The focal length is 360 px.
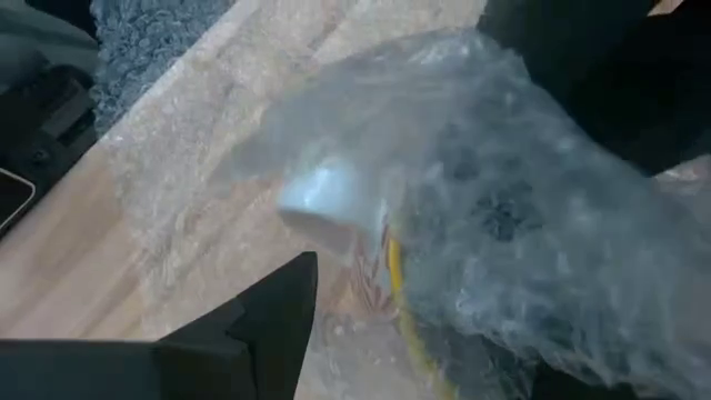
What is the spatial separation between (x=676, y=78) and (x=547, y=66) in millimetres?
35

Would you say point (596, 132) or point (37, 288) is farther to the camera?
point (37, 288)

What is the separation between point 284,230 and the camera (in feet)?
0.566

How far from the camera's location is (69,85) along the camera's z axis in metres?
0.164

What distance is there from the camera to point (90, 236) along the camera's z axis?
0.161m

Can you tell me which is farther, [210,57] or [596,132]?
[210,57]

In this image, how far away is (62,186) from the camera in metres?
0.163

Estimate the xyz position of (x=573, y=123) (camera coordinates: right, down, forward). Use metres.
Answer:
(0.059, -0.021, 0.097)

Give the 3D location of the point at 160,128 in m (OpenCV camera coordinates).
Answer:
(-0.098, -0.037, 0.179)

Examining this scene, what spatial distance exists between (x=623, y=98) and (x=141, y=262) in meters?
0.190

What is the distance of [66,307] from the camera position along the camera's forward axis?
152 mm

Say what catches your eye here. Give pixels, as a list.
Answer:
- mug (333, 205)

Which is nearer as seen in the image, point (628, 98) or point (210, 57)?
point (628, 98)

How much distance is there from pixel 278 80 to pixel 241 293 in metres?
0.148

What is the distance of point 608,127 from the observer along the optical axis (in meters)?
0.095

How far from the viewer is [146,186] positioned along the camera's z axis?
171 mm

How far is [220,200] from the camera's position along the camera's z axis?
0.174 m

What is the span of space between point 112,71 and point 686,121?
229 mm
